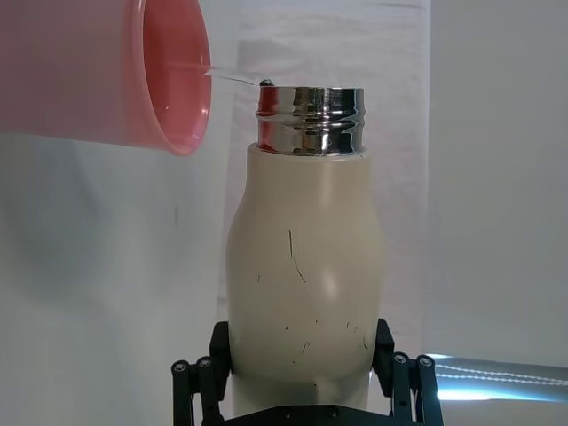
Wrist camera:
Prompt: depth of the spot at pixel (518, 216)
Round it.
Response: 31 in.

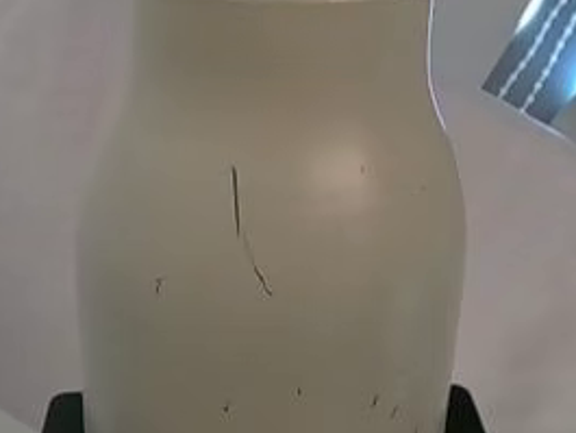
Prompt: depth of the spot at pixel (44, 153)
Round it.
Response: 22 in.

